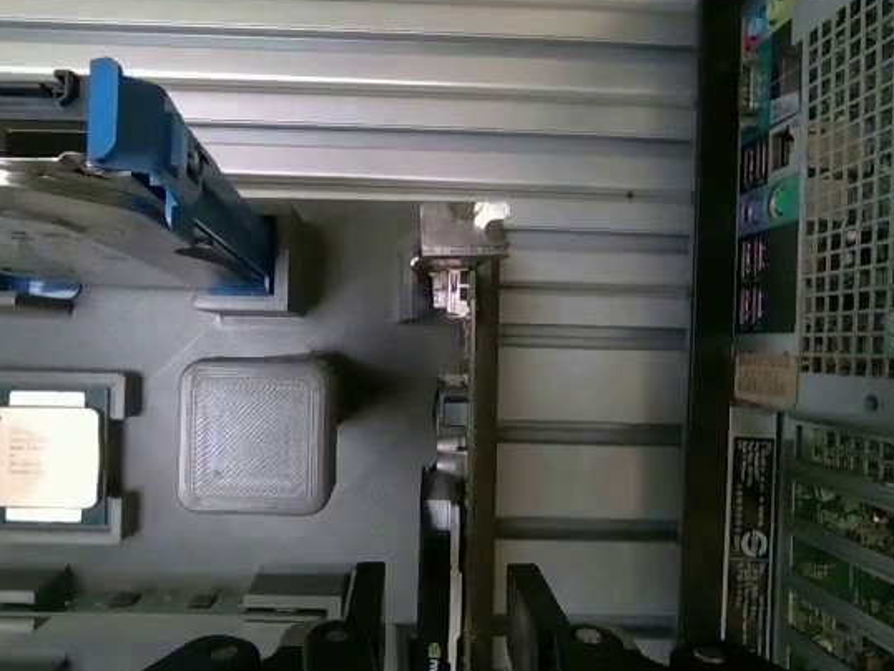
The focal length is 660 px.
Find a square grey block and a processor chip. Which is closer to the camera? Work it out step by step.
Square grey block: at (258, 434), depth: about 12.0 cm
Processor chip: at (44, 459), depth: about 24.3 cm
Compare the depths: 12.0 < 24.3
Answer: square grey block
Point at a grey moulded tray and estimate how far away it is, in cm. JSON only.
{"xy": [364, 309], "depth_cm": 26.2}
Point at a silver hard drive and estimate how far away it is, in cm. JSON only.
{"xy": [15, 206], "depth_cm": 13.0}
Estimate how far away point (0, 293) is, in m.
0.222
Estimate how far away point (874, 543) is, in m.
0.201
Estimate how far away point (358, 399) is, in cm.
26.0
